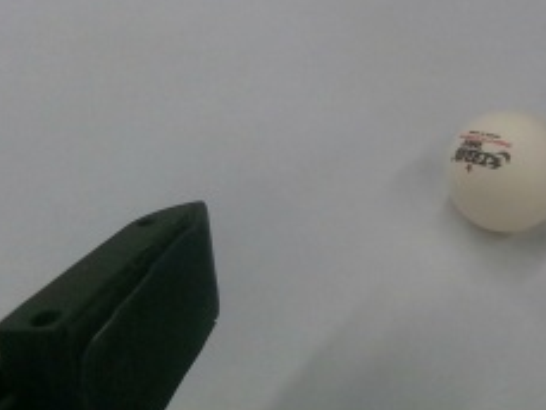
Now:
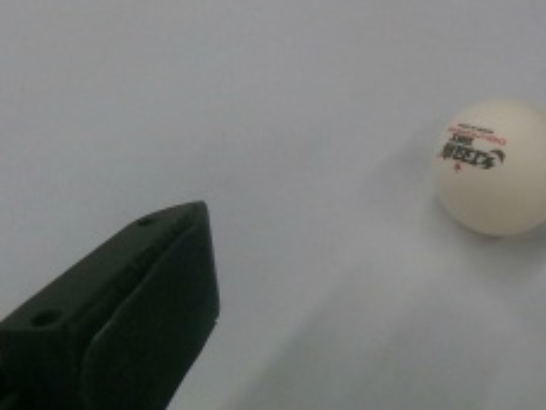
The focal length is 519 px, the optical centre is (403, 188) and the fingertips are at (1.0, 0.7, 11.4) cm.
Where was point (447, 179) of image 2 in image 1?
[459, 180]
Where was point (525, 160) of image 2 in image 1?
[529, 162]
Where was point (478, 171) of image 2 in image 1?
[487, 171]
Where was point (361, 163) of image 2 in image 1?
[379, 169]
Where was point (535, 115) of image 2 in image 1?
[537, 124]
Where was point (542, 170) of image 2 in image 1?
[544, 171]
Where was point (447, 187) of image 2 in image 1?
[459, 187]
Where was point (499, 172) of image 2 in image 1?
[506, 172]
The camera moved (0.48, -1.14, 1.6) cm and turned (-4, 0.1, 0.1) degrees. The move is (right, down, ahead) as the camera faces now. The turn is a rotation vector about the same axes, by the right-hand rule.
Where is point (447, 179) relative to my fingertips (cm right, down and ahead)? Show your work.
In image 1: (459, 180)
Lens distortion: small
Corrected for the turn = (459, 180) rotated by (4, -0.1, -0.1) degrees = (458, 144)
Parallax in y = 144 - 179 = -35 px
Pixels from centre = 144 - 188 = -44 px
Depth = (focal length * move down - pixels from centre * move ahead) / parallax = (519 * (-1.14) - (-44) * 1.6) / (-35) = (-591.66 - (-70.4)) / (-35) = -521.26 / (-35) = 14.9 cm
Right of the camera = (x - centre x) * depth / focal length = (447 - 403) * 14.9 / 519 = 1.3 cm
Down from the camera = (y - centre y) * depth / focal length = (179 - 188) * 14.9 / 519 = -0.3 cm
Offset = (right, down, depth) - fingertips = (1.3, -0.3, 14.9) - (1.0, 0.7, 11.4) = (0.3, -1.0, 3.5) cm
Between the fingers? no
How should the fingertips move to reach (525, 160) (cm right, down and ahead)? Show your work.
In image 1: (529, 162)
Lens distortion: small
Corrected for the turn = (529, 162) rotated by (4, -0.1, -0.1) degrees = (529, 125)
Parallax in y = 125 - 160 = -35 px
Pixels from centre = 125 - 188 = -63 px
Depth = (focal length * move down - pixels from centre * move ahead) / parallax = (519 * (-1.14) - (-63) * 1.6) / (-35) = (-591.66 - (-100.8)) / (-35) = -490.86 / (-35) = 14.0 cm
Right of the camera = (x - centre x) * depth / focal length = (525 - 403) * 14.0 / 519 = 3.3 cm
Down from the camera = (y - centre y) * depth / focal length = (160 - 188) * 14.0 / 519 = -0.8 cm
Offset = (right, down, depth) - fingertips = (3.3, -0.8, 14.0) - (1.0, 0.7, 11.4) = (2.3, -1.5, 2.6) cm
Between the fingers? no
